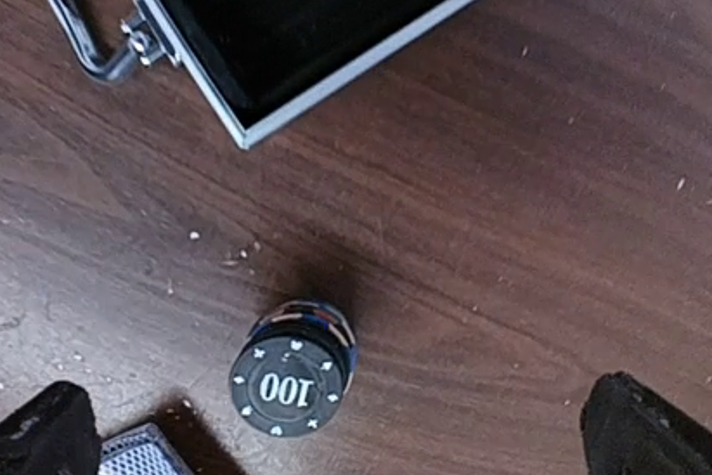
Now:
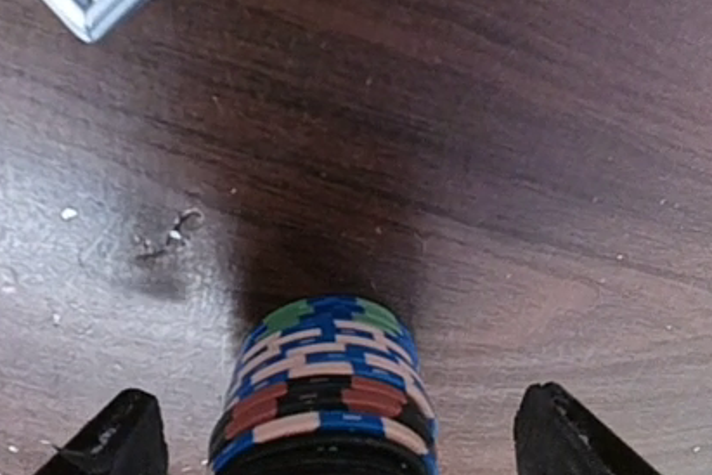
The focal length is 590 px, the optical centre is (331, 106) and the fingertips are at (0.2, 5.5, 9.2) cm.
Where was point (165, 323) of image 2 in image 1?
[230, 300]
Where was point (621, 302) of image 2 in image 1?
[478, 338]
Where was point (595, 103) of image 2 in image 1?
[455, 218]
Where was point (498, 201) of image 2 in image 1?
[402, 262]
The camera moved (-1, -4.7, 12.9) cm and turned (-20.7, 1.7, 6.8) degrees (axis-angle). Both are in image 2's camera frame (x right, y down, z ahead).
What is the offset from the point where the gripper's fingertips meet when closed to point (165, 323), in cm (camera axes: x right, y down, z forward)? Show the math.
Same point in image 1: (230, 300)
Lens distortion: large, but it has little effect on this depth
Without the rotation = (230, 300) rotated by (20.7, -1.7, -6.8) degrees = (228, 92)
Disparity in y = 92 − 323 = -231 px
Pixels from centre = 92 − 106 = -14 px
Depth = (focal length × move down − pixels from centre × move ahead) ÷ disparity = (590 × (-4.7) − (-14) × 12.9) ÷ (-231) = (-2773 − (-180.6)) ÷ (-231) = -2592.4 ÷ (-231) = 11.2 cm
Right of the camera ≈ -3.4 cm
Down from the camera ≈ 4.4 cm
Offset = (right, down, depth) − fingertips = (-3.4, 4.4, 11.2) − (0.2, 5.5, 9.2) = (-3.6, -1.1, 2.0) cm
Is that point where the fingertips would close? no
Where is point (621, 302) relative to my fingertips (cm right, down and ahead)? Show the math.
Same point in image 1: (478, 338)
Lens distortion: large, but it has little effect on this depth
Without the rotation = (478, 338) rotated by (20.7, -1.7, -6.8) degrees = (463, 97)
Disparity in y = 97 − 302 = -205 px
Pixels from centre = 97 − 106 = -9 px
Depth = (focal length × move down − pixels from centre × move ahead) ÷ disparity = (590 × (-4.7) − (-9) × 12.9) ÷ (-205) = (-2773 − (-116.1)) ÷ (-205) = -2656.9 ÷ (-205) = 13.0 cm
Right of the camera ≈ 7.3 cm
Down from the camera ≈ 4.9 cm
Offset = (right, down, depth) − fingertips = (7.3, 4.9, 13.0) − (0.2, 5.5, 9.2) = (7.1, -0.6, 3.8) cm
Is that point where the fingertips would close? no
